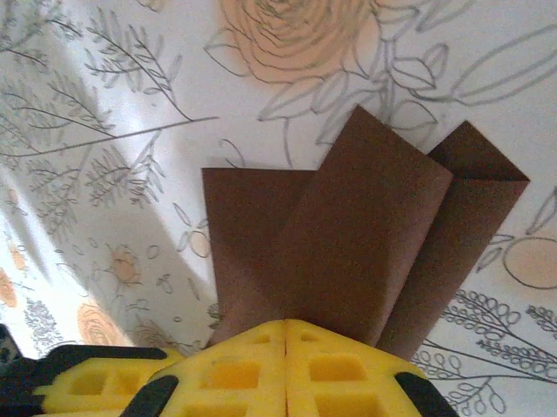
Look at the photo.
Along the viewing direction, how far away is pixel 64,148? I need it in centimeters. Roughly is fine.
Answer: 14
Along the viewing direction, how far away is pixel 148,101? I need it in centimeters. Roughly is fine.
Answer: 11
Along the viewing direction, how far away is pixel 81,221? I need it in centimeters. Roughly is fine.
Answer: 15
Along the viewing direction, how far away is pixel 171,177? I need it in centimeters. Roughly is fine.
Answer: 11
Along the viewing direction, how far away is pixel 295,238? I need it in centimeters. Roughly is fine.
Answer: 9
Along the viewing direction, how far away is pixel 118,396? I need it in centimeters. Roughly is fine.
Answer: 11
